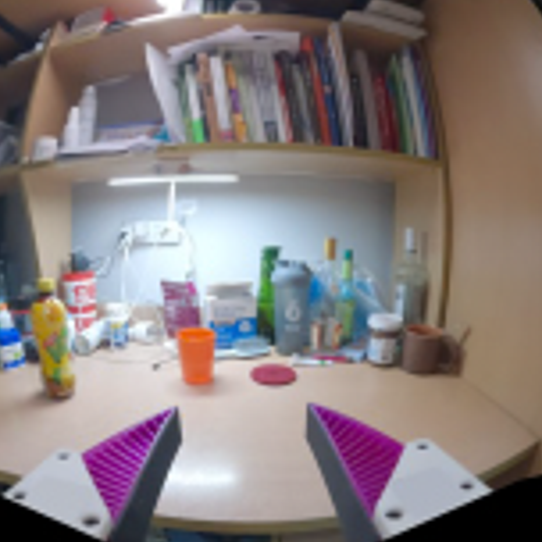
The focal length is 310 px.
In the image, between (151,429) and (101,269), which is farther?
(101,269)

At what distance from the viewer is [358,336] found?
2.699 feet

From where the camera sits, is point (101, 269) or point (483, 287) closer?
point (483, 287)

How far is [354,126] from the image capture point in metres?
0.664

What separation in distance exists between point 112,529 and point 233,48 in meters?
0.813

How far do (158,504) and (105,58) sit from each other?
1004mm

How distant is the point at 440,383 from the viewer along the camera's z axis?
1.796ft

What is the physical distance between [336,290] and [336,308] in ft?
0.135

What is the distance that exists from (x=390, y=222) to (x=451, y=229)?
430 mm

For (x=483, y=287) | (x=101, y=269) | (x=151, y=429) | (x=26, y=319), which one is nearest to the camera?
(x=151, y=429)

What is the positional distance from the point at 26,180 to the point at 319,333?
0.807 meters

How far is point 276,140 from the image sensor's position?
0.643 meters

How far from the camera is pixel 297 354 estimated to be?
726 mm

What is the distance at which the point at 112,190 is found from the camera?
915mm

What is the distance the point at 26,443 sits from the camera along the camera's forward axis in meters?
0.272

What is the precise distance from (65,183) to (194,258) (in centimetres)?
48.2

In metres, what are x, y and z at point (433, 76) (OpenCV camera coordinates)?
(0.430, -0.504, 0.595)

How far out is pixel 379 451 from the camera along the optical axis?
9.6 cm

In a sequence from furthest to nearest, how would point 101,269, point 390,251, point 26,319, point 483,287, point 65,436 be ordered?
point 390,251 → point 101,269 → point 26,319 → point 483,287 → point 65,436

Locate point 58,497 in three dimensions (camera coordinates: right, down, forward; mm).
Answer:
(-59, 64, 53)

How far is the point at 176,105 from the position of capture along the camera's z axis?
0.625 m

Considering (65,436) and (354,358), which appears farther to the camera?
(354,358)

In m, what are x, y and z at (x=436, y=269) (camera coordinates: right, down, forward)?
(0.406, -0.009, 0.683)
